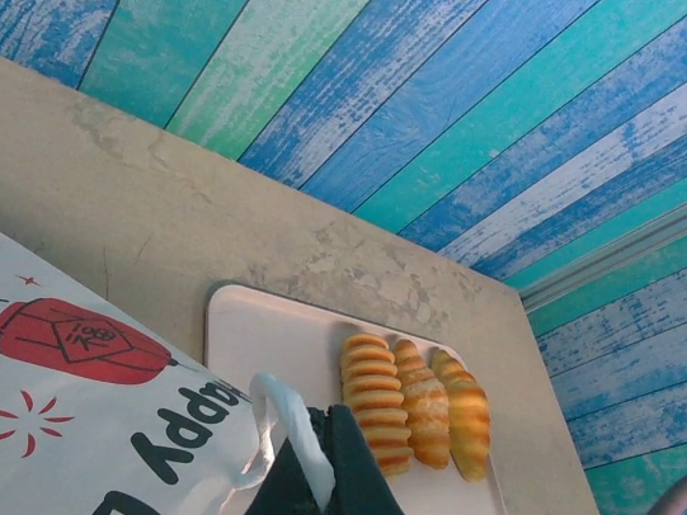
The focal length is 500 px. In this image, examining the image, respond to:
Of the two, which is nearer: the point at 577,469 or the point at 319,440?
the point at 319,440

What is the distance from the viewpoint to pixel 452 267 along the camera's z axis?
2.694ft

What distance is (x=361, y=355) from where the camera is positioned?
1.676ft

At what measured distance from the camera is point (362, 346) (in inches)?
20.32

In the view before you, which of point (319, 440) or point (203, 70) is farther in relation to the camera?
point (203, 70)

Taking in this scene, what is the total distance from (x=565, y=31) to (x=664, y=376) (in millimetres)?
557

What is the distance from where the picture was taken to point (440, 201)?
2.391 feet

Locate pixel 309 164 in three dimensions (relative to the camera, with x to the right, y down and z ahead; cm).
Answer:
(-4.4, -11.8, 63.0)

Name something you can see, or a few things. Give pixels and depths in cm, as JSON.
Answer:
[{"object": "tray", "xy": [274, 336], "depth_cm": 48.4}]

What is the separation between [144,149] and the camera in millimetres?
495

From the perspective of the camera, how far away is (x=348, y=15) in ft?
1.587

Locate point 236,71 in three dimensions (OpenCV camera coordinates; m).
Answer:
(-0.111, -0.193, 0.511)

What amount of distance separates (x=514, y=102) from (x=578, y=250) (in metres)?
0.400

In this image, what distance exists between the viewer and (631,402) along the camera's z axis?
805 millimetres

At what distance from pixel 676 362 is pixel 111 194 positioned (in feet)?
2.712

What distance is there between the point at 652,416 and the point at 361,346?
0.549 meters

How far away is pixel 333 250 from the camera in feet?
2.049

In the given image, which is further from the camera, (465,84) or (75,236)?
(465,84)
